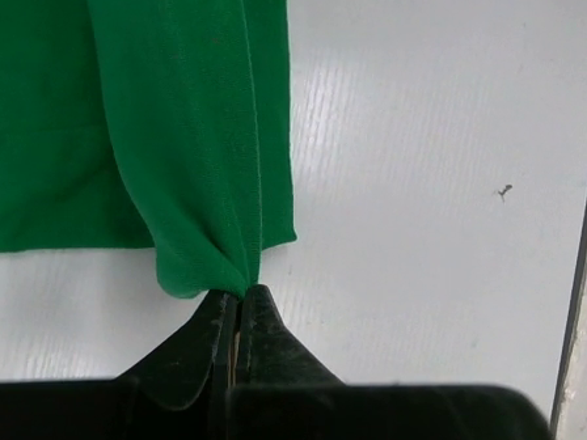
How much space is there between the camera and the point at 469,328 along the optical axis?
346mm

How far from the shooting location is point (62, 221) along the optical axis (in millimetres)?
256

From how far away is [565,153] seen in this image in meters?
0.38

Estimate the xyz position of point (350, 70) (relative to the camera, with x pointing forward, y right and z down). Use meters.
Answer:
(0.321, 0.035, -0.092)

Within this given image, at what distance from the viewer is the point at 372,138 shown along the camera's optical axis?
325mm

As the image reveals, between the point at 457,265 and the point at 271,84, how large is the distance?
16.9 centimetres

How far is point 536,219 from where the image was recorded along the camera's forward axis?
366mm

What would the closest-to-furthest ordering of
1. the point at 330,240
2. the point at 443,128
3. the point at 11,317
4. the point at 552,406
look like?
the point at 11,317 → the point at 330,240 → the point at 443,128 → the point at 552,406

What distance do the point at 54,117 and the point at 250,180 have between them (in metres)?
0.14

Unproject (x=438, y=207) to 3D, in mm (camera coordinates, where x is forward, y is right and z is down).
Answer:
(340, 94, -8)

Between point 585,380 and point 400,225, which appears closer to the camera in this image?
point 400,225

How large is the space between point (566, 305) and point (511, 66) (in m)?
0.17

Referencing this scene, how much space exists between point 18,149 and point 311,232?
165mm

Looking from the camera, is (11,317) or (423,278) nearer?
(11,317)

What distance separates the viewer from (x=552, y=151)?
373 mm

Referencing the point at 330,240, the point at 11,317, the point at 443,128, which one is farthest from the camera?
the point at 443,128

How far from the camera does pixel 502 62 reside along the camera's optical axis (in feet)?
1.18

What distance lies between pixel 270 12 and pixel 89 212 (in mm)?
152

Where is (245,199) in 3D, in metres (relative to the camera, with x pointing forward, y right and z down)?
(0.175, -0.016, -0.007)

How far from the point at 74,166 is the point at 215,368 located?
0.682ft

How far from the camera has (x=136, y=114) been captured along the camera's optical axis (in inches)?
7.45

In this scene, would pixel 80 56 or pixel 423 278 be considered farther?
pixel 423 278

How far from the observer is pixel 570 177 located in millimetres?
378
